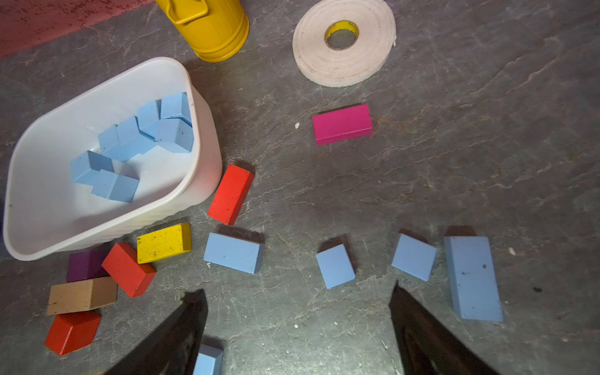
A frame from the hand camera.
Would the centre of the photo get closer to the white tub at (57, 217) if the white tub at (57, 217) were nudged slightly leftward?
no
Which half of the photo would a careless crop have to discard to lose the part of the white tub at (57, 217), right or left?
left
Which direction, as seen by the camera, would carry the tape roll toward the plain wooden block at (86, 294) rather than away from it: left or right?
left
In a horizontally flipped copy of this photo, is the tape roll to the right or left of the small red cube at (73, 328)?
left
If I poke the small red cube at (73, 328) on its right side, will it slide toward the centre of the photo?
no
